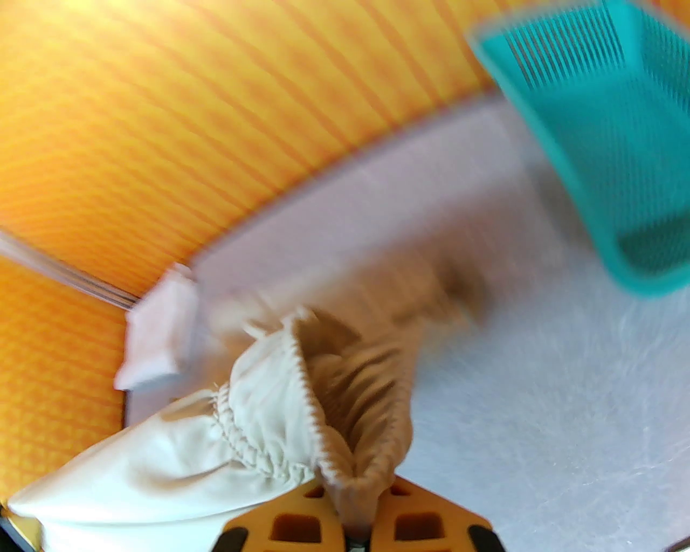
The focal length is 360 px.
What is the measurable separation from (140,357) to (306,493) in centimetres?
72.5

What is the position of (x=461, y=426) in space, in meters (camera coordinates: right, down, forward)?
(0.098, 0.113, 0.289)

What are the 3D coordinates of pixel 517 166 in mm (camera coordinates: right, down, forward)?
(183, -141, 343)

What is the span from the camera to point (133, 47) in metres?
0.307

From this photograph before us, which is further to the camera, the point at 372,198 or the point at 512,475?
the point at 372,198

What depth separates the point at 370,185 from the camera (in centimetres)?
46.6

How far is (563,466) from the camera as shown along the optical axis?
223 mm

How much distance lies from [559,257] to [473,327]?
106 mm

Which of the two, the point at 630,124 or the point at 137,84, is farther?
the point at 137,84

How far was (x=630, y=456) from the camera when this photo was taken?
18.8 cm

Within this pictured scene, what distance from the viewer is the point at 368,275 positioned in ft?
1.350

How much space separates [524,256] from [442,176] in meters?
0.148

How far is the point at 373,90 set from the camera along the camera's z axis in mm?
422

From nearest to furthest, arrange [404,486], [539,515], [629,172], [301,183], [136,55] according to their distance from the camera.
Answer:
[404,486], [539,515], [629,172], [136,55], [301,183]

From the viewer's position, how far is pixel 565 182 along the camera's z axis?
0.713ft

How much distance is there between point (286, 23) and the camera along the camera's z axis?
0.326 metres

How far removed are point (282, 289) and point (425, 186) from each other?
9.01 inches

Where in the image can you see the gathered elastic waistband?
(280, 432)
